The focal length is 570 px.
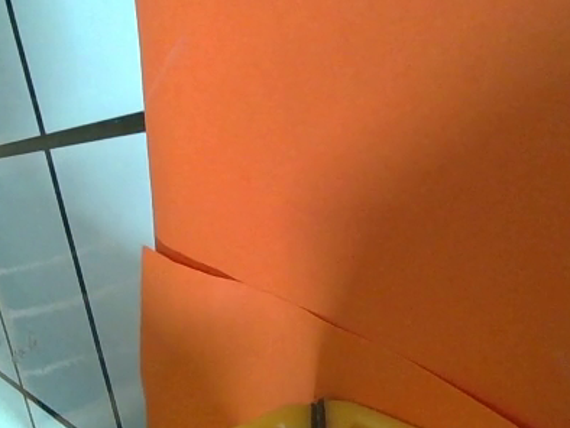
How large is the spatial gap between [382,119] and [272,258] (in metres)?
0.032

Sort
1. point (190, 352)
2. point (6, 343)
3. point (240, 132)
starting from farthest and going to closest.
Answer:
point (6, 343) > point (190, 352) > point (240, 132)

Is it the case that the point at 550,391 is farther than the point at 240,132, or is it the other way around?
the point at 240,132

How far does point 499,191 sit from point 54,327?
0.169m

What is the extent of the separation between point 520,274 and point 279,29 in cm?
4.6

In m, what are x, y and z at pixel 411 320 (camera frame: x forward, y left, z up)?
(0.076, -0.017, -0.014)

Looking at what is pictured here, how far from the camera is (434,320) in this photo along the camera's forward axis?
74mm

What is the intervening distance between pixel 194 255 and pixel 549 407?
0.068m

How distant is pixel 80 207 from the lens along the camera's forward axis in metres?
0.149

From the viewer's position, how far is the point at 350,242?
8.0 centimetres

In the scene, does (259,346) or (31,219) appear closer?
(259,346)

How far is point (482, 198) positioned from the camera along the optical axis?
0.064m

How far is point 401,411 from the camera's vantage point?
3.18 inches

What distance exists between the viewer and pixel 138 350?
0.145 metres

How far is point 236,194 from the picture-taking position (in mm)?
96

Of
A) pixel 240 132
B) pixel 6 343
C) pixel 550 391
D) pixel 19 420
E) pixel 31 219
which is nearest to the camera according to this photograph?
pixel 550 391

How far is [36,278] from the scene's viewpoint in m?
0.191

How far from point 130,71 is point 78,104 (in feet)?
0.090

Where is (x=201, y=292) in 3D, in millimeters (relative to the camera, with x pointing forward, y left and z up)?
(111, 16, -15)

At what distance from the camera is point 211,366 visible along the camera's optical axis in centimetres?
11.5

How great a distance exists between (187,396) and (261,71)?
0.076 meters

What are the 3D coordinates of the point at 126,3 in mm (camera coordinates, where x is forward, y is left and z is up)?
(107, 29, 39)

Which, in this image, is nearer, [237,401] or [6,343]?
[237,401]
